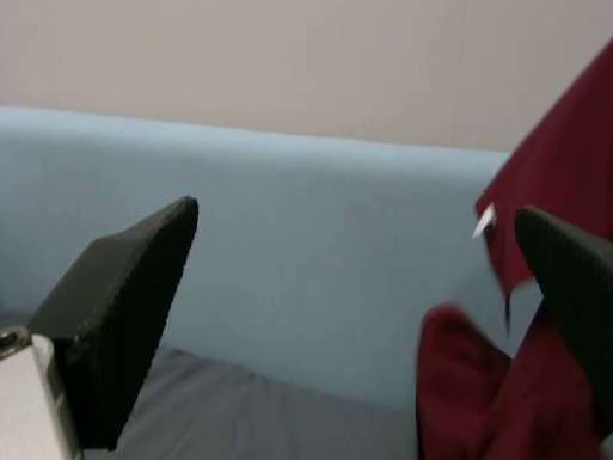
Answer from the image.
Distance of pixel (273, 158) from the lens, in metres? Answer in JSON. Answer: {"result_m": 0.437}
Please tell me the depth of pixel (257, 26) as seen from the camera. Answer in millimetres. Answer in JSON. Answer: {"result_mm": 817}
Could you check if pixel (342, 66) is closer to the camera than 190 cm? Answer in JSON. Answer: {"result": true}
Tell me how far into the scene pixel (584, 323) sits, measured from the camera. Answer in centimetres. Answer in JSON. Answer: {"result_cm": 9.3}
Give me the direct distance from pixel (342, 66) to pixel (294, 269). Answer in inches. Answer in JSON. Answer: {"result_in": 18.4}
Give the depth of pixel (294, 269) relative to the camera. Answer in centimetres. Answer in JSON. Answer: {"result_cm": 44.1}
